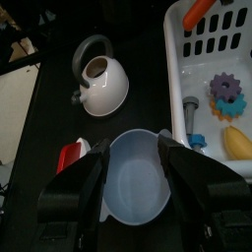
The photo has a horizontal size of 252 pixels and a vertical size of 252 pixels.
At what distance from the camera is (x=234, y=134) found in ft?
0.82

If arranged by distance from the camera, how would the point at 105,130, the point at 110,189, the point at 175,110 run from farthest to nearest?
the point at 105,130
the point at 110,189
the point at 175,110

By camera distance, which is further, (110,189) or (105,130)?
(105,130)

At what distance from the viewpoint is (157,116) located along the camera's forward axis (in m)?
0.33

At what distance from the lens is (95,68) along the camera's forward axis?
14.63 inches

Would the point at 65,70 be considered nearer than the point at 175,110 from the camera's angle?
No

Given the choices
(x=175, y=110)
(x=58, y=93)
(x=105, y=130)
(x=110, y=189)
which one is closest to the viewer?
(x=175, y=110)

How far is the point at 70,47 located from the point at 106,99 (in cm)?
27.3

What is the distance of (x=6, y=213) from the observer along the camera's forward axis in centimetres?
31.1

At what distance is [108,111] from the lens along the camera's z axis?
0.35 meters

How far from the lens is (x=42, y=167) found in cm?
33.9

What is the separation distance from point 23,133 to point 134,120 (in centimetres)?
29.0

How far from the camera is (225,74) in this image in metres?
0.31

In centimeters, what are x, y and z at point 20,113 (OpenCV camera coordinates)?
(-97.9, -7.9, 140.5)

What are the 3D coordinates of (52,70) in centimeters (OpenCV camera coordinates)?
(-23.7, -13.1, 49.1)

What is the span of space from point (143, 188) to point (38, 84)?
406 millimetres

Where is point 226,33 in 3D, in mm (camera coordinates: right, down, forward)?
(209, -144, 319)

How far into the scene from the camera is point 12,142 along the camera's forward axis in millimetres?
1278

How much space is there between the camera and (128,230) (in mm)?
258

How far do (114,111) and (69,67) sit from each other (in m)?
0.22

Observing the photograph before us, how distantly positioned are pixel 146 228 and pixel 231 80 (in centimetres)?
26.6

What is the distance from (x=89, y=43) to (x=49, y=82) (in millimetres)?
229
